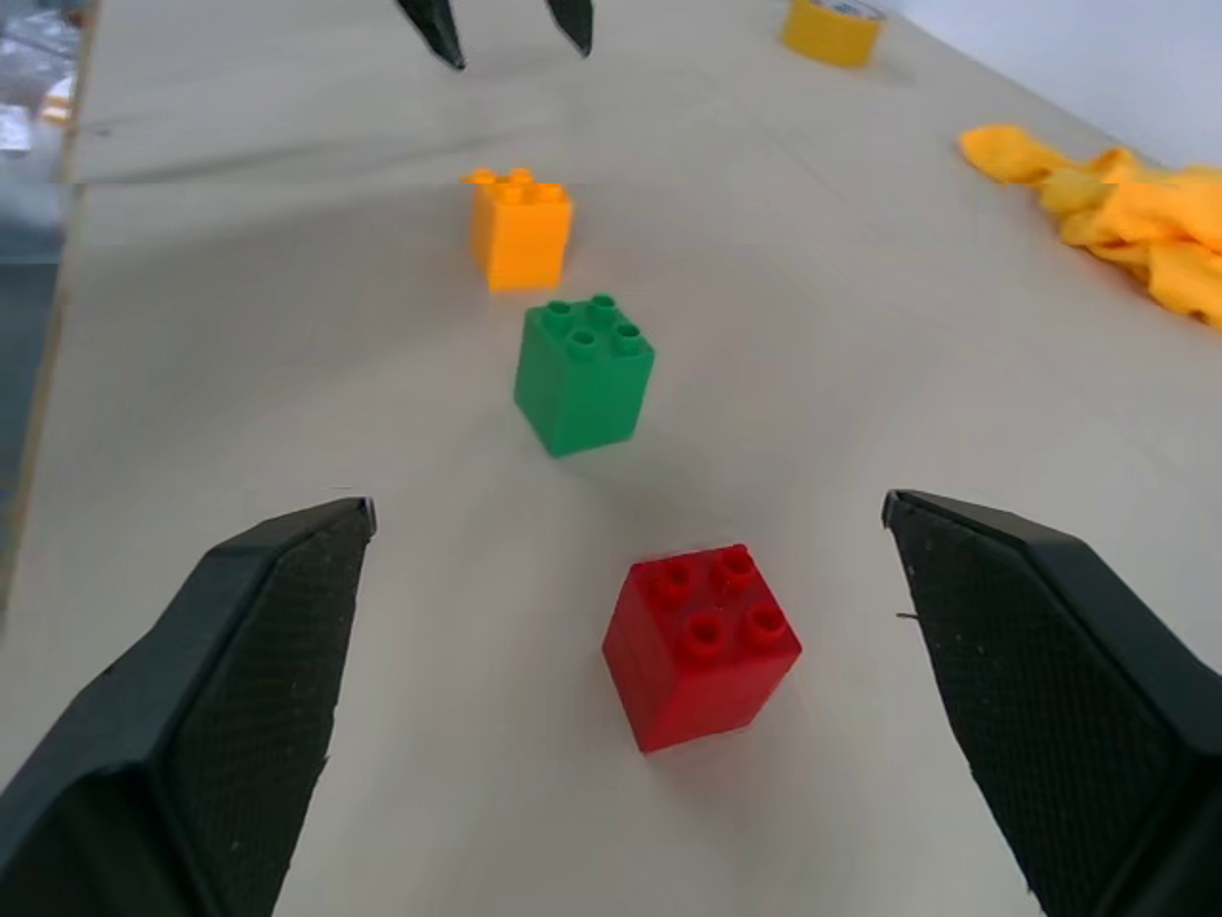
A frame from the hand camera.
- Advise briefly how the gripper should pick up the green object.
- Grip it gently by two opposite sides.
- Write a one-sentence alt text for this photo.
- Three toy bricks in orange, green and red stand on a pale surface, with dark gripper jaws on either side of the nearest one.
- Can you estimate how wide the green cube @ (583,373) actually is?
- 4 centimeters
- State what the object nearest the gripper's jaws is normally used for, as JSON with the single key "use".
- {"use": "building toy structures"}
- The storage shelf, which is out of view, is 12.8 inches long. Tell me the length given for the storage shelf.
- 12.8 inches
